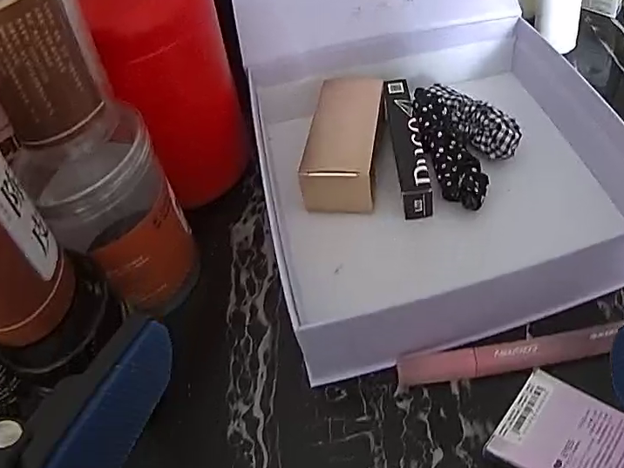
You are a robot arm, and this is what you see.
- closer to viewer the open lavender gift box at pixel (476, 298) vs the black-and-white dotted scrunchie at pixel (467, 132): The open lavender gift box
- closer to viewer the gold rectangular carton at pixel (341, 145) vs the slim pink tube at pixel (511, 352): The slim pink tube
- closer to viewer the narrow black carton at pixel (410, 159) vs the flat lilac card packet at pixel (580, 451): The flat lilac card packet
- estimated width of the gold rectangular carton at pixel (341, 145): 4.4cm
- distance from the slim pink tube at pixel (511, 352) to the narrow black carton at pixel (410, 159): 13.9cm
